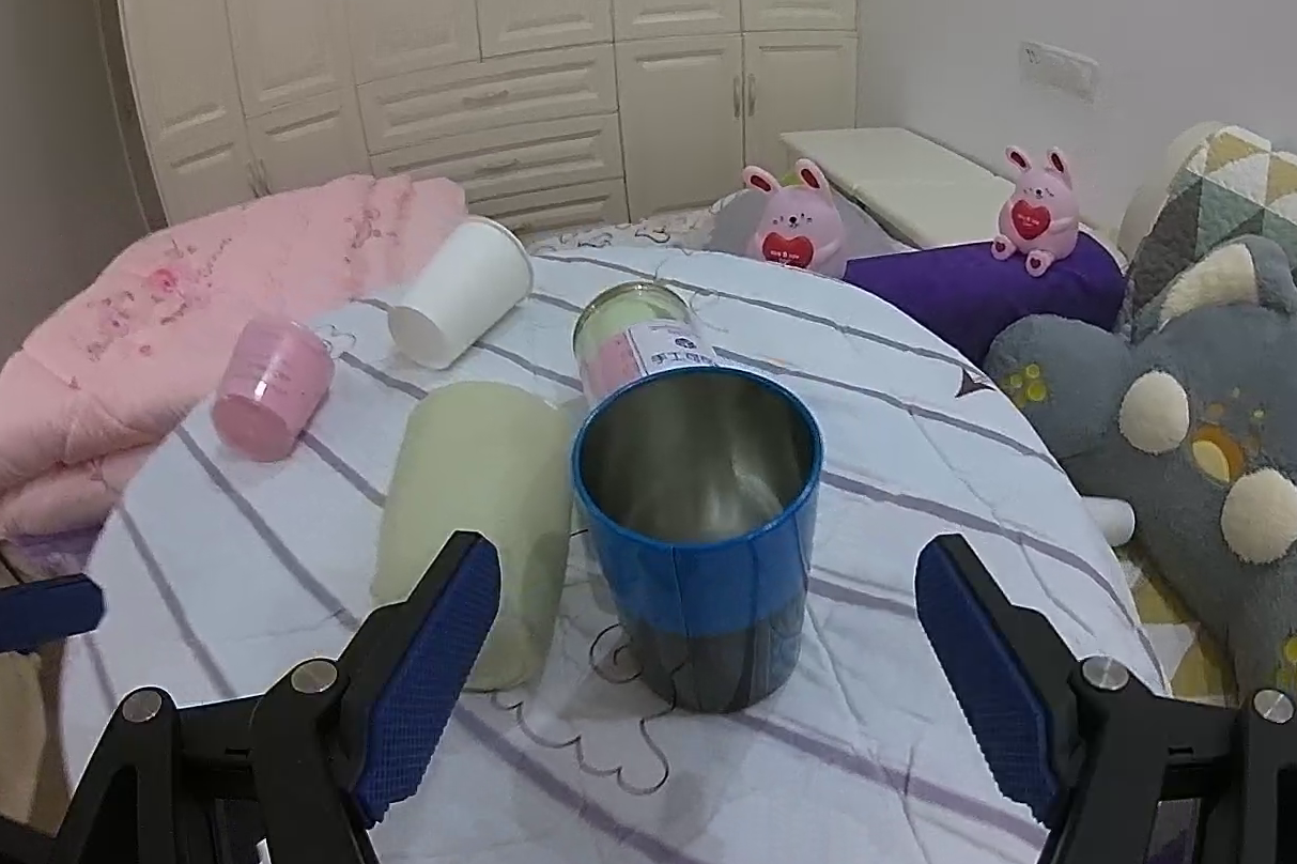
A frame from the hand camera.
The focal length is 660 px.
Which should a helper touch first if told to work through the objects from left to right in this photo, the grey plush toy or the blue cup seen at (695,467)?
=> The blue cup.
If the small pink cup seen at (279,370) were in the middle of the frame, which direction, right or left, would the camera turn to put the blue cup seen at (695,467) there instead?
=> Right.
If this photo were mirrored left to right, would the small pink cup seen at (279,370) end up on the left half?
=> No.
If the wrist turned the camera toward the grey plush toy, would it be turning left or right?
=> Right.
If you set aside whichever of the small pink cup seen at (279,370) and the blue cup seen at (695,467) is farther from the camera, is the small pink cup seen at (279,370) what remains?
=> No.
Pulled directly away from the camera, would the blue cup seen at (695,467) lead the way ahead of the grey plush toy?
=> No.
